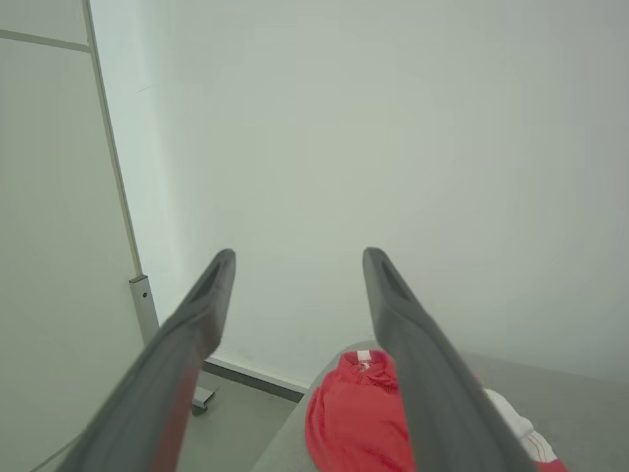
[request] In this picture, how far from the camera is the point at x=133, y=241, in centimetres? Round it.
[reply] Its depth is about 76 centimetres.
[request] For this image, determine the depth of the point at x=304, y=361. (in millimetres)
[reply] The camera is 763 millimetres from the point at x=304, y=361.
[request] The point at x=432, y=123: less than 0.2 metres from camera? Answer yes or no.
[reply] no
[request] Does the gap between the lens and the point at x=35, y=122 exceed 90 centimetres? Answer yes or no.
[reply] no
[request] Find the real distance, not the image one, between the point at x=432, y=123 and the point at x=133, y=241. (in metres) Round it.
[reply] It's about 0.71 metres.
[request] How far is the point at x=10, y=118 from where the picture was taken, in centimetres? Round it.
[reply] 53 centimetres.
